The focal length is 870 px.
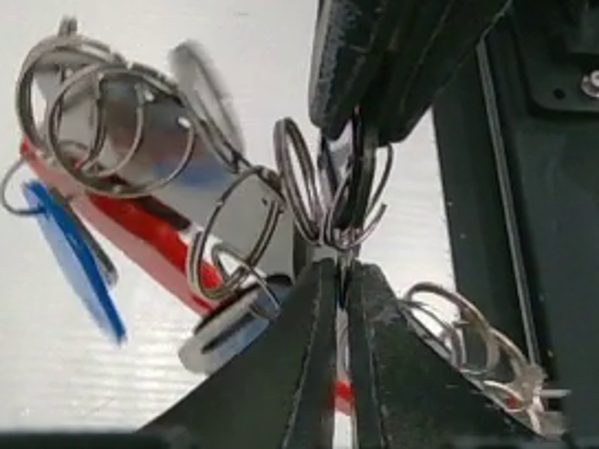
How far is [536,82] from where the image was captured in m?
0.419

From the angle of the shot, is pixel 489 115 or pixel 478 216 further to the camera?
pixel 489 115

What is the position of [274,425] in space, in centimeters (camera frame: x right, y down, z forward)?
(-0.2, 1.9, 8.2)

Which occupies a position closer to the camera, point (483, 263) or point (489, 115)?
point (483, 263)

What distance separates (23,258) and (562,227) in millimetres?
233

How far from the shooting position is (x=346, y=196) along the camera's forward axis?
0.142m

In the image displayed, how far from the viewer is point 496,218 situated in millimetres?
396

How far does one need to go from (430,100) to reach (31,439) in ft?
0.290

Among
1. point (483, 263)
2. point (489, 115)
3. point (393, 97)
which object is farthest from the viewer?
point (489, 115)

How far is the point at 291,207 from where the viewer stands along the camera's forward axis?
0.159 m

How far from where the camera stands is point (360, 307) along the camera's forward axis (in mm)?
121

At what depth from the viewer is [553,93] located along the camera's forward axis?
420 mm

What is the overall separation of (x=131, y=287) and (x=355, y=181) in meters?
0.224

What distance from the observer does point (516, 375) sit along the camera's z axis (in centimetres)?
34.6

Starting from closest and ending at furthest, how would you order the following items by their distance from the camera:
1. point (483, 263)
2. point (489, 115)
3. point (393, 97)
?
point (393, 97)
point (483, 263)
point (489, 115)

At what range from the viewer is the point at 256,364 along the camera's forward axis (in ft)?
0.326

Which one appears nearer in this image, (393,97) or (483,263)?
(393,97)

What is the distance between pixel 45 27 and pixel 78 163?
0.834 feet

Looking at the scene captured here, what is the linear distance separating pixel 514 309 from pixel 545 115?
0.102 meters

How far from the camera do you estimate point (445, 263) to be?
377 mm

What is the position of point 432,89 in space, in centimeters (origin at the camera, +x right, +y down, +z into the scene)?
(1.8, -1.8, 11.2)

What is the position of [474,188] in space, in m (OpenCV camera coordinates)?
(0.082, -0.017, 0.401)

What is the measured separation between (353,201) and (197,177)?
0.115ft
